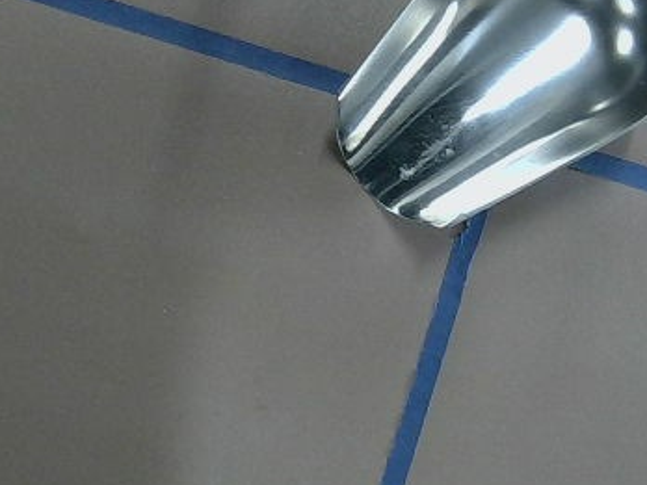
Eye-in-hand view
distance from camera to the spot at pixel x=84, y=393 - 35.3 centimetres
estimated depth of the spot at pixel x=541, y=38 - 33.3 centimetres
the spot at pixel x=73, y=10 camera depth - 35.0 centimetres
measured distance the spot at pixel x=443, y=393 to the spot at pixel x=393, y=394 - 2.1 centimetres
3D distance between the spot at pixel x=84, y=393 and the spot at pixel x=322, y=117 - 15.0 centimetres
the spot at pixel x=411, y=34 camera depth - 33.8 centimetres
